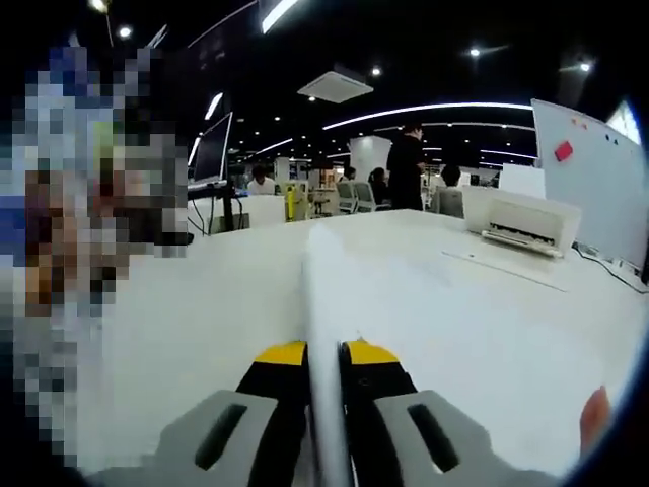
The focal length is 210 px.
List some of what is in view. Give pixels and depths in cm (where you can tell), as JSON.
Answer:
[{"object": "table", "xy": [193, 325], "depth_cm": 17.0}, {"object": "whiteboard", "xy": [588, 172]}, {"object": "paper", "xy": [322, 304]}, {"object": "printer", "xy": [528, 224]}]

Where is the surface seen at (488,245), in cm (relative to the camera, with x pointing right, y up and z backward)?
(41.4, 0.3, -42.7)

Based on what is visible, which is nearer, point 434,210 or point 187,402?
point 187,402

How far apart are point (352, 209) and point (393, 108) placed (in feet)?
8.022

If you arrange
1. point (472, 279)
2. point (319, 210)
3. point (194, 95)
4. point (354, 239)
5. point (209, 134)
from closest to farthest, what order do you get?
point (472, 279) < point (354, 239) < point (209, 134) < point (194, 95) < point (319, 210)

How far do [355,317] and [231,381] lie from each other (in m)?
0.127

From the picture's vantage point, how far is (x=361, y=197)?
10.378 ft

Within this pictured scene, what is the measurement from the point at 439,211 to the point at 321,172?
3.472 meters

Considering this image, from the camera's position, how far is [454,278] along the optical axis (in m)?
0.266

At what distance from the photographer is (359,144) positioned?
5304 mm

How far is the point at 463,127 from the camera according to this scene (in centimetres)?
392.4

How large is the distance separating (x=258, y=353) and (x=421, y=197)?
2.275 meters

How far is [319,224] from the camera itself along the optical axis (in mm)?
630

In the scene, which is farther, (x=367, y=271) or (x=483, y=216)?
(x=483, y=216)

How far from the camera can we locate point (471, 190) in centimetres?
51.8

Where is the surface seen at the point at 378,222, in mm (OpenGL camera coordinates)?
(172, 76, -670)

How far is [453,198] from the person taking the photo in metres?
1.888

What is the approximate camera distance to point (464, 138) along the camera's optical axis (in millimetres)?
4469
